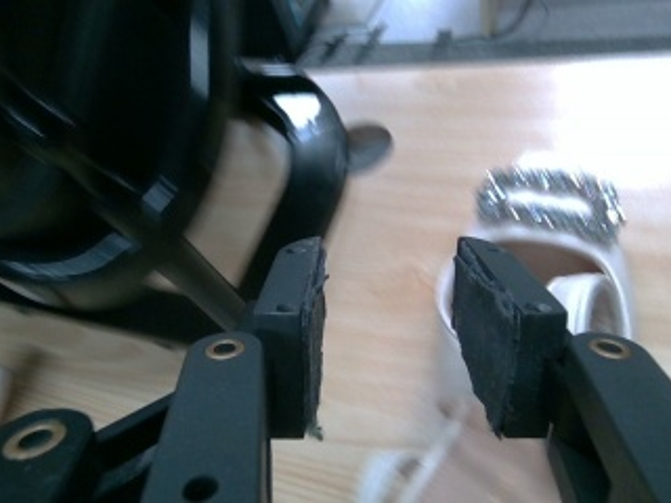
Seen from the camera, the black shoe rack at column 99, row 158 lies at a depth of 14.1 cm.
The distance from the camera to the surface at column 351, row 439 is 19.9 cm.
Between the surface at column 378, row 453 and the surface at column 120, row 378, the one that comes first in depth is the surface at column 378, row 453.
